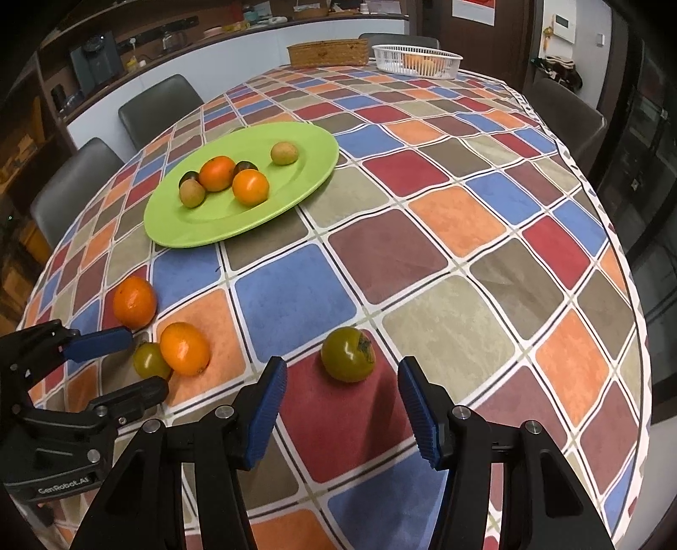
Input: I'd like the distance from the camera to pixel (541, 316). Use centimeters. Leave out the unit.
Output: 14.6
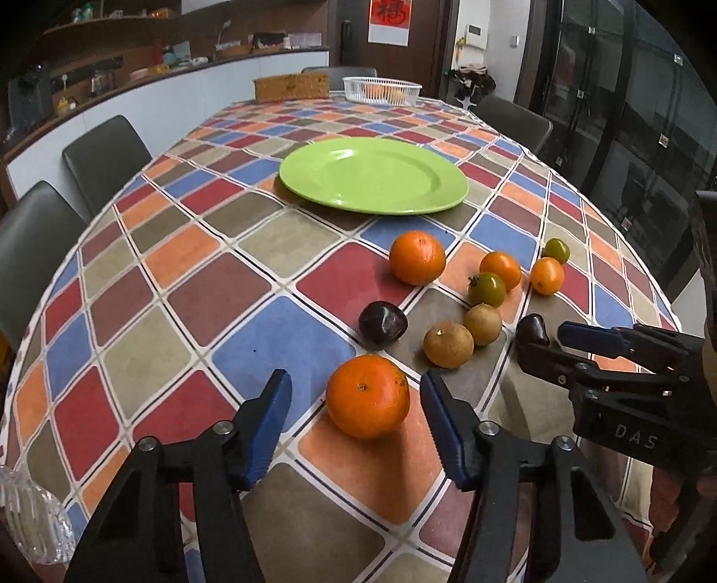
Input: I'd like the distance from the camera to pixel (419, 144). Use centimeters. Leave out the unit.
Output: 41.8
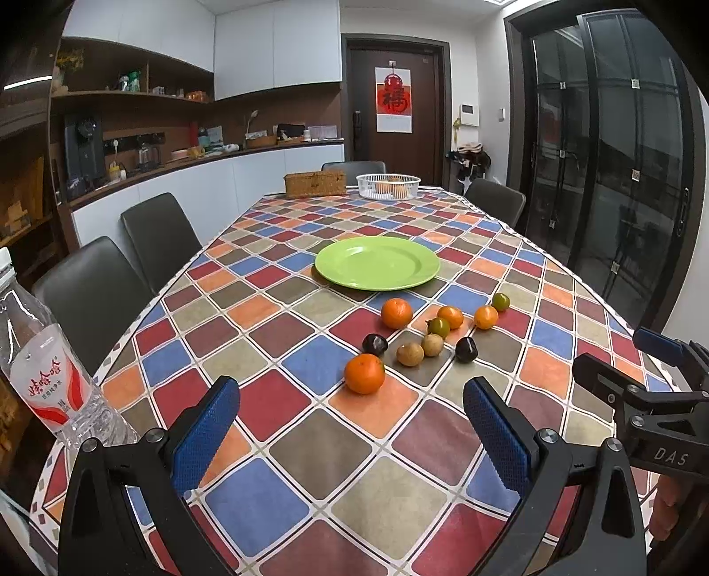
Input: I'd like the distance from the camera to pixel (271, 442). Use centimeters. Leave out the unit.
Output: 21.2
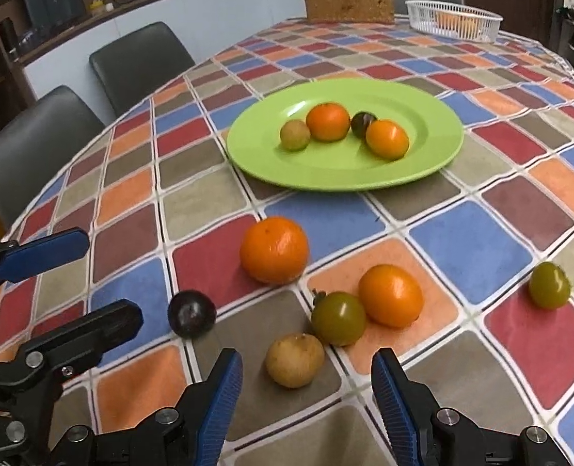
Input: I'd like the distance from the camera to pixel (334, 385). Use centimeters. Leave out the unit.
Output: 14.2
